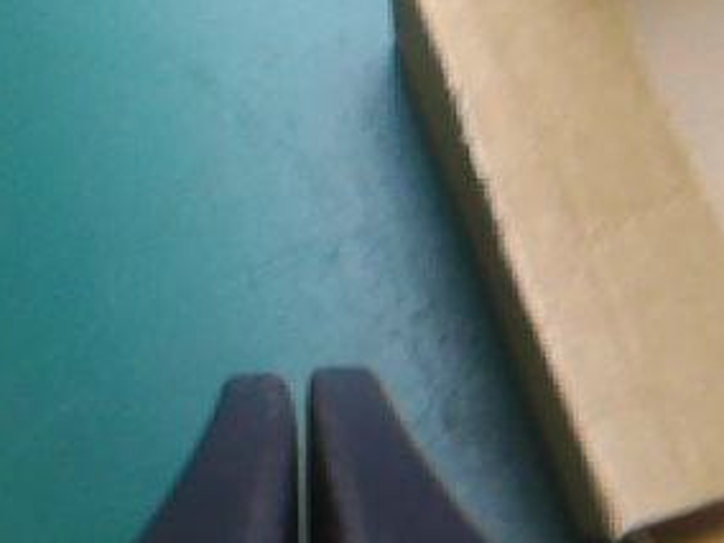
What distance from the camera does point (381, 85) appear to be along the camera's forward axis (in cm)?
43.9

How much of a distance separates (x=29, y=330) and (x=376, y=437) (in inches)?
13.47

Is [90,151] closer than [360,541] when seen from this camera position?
No

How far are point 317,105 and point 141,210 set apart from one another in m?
0.071

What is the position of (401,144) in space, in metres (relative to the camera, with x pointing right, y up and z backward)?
(0.014, 0.044, -0.434)

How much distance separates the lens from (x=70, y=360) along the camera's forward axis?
42.3 cm

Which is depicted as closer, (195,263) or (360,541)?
(360,541)

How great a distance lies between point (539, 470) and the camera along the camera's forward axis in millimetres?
411

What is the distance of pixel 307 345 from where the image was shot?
0.421 m

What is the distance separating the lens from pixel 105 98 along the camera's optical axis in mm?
442

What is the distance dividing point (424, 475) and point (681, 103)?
1.177ft

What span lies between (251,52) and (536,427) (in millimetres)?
161

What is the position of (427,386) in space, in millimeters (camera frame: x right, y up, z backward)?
(21, -37, -417)

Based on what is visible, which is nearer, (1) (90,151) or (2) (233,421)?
(2) (233,421)

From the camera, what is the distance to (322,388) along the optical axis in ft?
0.375

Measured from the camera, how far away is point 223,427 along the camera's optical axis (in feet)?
0.344

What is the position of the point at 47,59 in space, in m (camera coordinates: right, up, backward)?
(-0.114, 0.076, -0.445)

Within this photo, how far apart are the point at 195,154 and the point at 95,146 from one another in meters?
0.036

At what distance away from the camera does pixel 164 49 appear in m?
0.445

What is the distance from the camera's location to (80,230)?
0.432m

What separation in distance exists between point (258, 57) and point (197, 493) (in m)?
0.361
